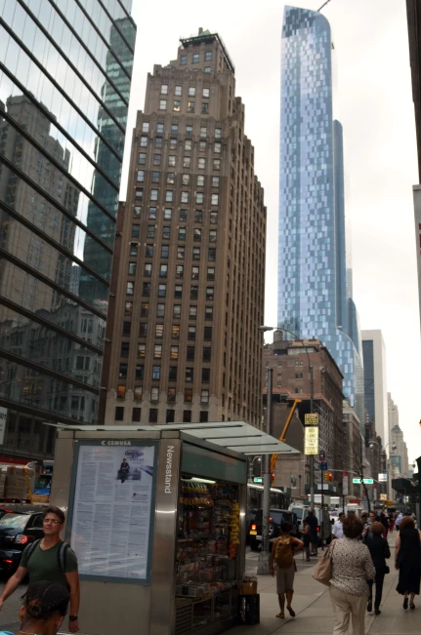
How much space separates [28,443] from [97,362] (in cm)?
1222

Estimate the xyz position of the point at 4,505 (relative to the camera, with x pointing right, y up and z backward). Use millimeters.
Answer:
(-5809, -5311, -19291)

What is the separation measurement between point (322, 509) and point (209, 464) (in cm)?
2787

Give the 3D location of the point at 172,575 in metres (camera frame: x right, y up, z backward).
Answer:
(-0.51, -3.50, -9.23)

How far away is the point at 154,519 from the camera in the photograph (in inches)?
374

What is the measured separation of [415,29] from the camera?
16940 millimetres

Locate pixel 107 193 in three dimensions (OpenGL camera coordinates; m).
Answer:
(-9.91, 11.99, -65.26)

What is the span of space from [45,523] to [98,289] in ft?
186

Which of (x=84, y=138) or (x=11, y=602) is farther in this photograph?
(x=84, y=138)

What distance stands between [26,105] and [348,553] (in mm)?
48946

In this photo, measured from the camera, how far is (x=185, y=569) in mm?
10068

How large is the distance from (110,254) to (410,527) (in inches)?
2168

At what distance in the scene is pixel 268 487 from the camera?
21.8 meters

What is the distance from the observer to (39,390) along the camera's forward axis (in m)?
52.8

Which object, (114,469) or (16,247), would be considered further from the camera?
(16,247)

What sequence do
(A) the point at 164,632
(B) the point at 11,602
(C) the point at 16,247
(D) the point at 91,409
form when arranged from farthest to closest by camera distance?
(D) the point at 91,409 > (C) the point at 16,247 > (B) the point at 11,602 > (A) the point at 164,632

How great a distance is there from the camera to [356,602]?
8.41 metres

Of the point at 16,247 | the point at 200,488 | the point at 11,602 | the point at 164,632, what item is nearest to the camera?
the point at 164,632

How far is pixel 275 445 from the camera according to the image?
489 inches

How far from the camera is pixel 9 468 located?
98.0 feet

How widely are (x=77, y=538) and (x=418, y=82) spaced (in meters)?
14.9

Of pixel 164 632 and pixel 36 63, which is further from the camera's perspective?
pixel 36 63

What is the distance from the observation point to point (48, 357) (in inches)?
2123
